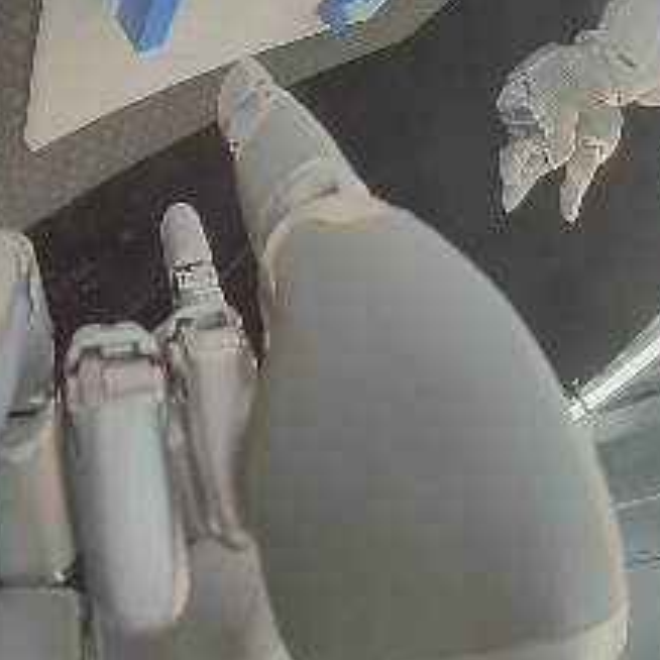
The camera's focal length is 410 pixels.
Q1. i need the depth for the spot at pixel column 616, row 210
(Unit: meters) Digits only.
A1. 1.001

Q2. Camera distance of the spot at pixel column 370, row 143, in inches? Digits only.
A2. 39.9

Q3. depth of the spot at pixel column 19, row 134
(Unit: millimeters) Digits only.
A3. 137

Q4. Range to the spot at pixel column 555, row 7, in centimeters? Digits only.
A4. 63.3

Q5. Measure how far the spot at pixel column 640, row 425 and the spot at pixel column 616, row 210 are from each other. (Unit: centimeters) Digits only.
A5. 220.1

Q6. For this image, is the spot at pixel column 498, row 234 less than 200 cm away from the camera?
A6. Yes.

